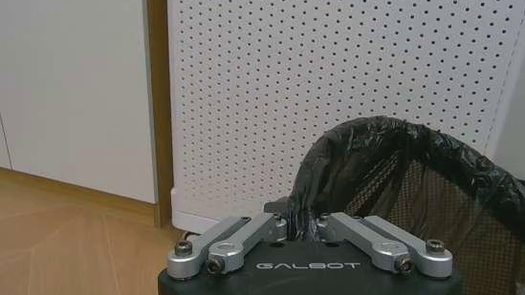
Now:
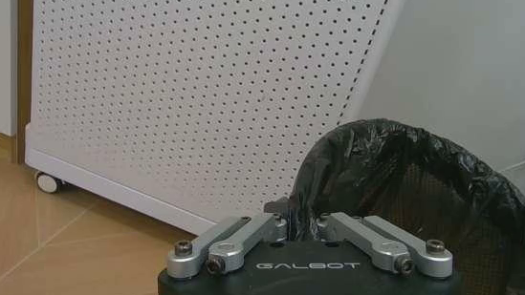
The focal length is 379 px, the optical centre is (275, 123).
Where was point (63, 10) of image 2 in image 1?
[201, 82]
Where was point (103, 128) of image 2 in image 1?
[248, 182]
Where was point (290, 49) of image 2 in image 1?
[429, 75]
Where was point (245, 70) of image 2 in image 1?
[385, 103]
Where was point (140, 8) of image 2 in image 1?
[274, 65]
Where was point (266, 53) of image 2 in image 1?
[405, 84]
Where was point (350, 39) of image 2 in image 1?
[492, 54]
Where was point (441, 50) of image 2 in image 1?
out of view
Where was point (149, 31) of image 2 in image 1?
[285, 84]
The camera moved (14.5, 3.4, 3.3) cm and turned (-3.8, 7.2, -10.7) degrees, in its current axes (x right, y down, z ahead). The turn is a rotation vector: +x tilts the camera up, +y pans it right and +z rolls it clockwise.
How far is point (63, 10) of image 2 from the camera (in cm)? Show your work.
In image 1: (201, 82)
Lens distortion: small
With the camera's turn undone = (201, 82) rotated by (3.8, -7.2, 10.7) degrees = (161, 37)
Disparity in x = 161 - 63 = 98 px
Pixels from centre = 161 - 275 = -114 px
Depth = (focal length × move right - pixels from centre × move ahead) / disparity = (379 × 14.5 - (-114) × 3.3) / 98 = (5495.5 - (-376.2)) / 98 = 5871.7 / 98 = 59.9 cm
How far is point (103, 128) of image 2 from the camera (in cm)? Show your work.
In image 1: (248, 182)
Lens distortion: small
With the camera's turn undone = (248, 182) rotated by (3.8, -7.2, 10.7) degrees = (192, 147)
Disparity in x = 192 - 103 = 89 px
Pixels from centre = 192 - 275 = -83 px
Depth = (focal length × move right - pixels from centre × move ahead) / disparity = (379 × 14.5 - (-83) × 3.3) / 89 = (5495.5 - (-273.9)) / 89 = 5769.4 / 89 = 64.8 cm
